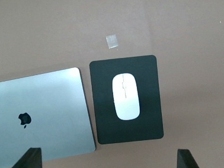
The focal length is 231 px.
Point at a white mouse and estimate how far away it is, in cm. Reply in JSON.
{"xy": [125, 96], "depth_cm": 54.3}
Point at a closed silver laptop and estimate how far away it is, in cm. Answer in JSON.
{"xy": [28, 119], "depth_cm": 55.6}
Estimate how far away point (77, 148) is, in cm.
56.2
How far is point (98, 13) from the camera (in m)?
0.55
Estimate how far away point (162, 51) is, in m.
0.56
